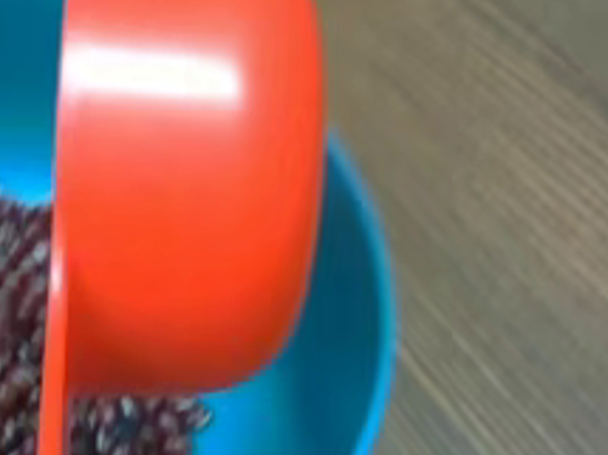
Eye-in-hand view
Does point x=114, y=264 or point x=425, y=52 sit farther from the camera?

point x=425, y=52

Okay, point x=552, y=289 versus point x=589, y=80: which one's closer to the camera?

point x=552, y=289

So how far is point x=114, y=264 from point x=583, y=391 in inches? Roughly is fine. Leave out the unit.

10

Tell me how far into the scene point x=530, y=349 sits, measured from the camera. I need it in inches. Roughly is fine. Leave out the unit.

13

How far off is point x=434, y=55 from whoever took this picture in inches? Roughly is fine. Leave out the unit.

16

